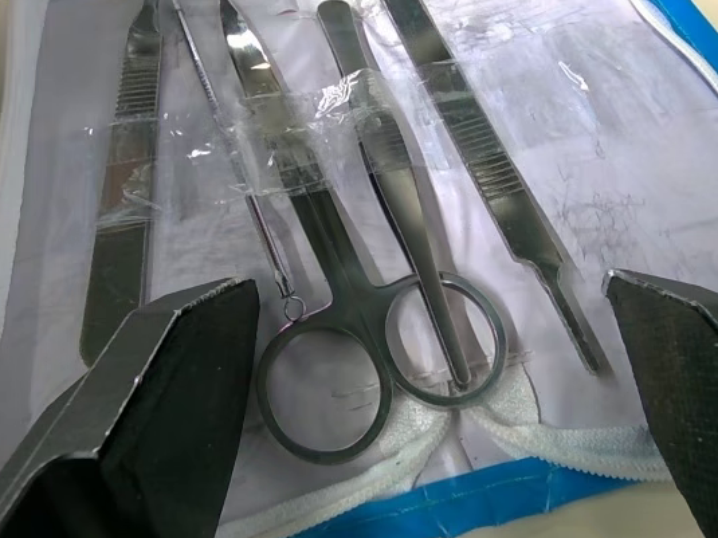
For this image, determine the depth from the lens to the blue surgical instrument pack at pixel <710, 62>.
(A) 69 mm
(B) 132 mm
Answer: B
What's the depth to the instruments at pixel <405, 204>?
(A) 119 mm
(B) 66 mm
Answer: A
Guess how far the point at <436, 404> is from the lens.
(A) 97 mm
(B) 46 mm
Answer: A
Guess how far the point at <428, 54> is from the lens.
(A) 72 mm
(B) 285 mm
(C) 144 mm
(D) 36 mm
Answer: C
